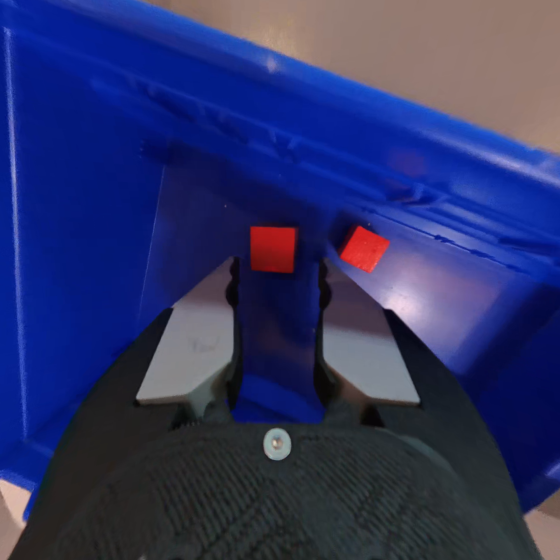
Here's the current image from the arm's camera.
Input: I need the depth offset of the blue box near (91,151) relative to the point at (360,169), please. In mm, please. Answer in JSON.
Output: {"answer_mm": 34}
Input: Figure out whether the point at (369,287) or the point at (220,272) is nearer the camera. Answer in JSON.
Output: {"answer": "point at (220,272)"}
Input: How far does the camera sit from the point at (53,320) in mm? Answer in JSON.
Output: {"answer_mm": 126}
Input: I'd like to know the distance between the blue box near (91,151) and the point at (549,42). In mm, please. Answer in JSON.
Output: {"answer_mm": 219}
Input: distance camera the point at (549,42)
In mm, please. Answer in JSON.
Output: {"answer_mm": 110}
